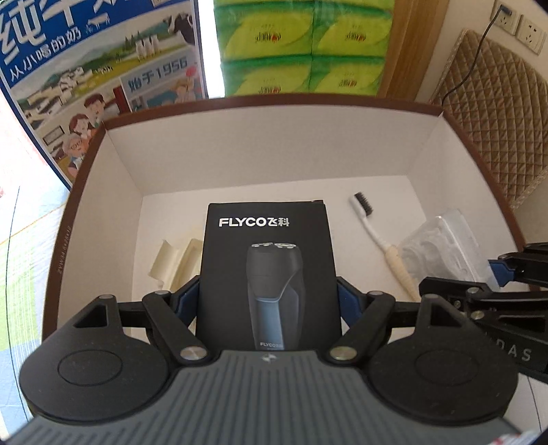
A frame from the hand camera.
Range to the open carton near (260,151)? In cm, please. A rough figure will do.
I'd say 25 cm.
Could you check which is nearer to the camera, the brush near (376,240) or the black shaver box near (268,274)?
the black shaver box
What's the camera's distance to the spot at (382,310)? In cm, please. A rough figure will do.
I'd estimate 8 cm.
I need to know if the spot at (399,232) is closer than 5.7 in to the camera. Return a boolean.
false
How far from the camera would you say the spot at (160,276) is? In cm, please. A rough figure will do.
Looks like 20 cm.
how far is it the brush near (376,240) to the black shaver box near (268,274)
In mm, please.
~166 mm
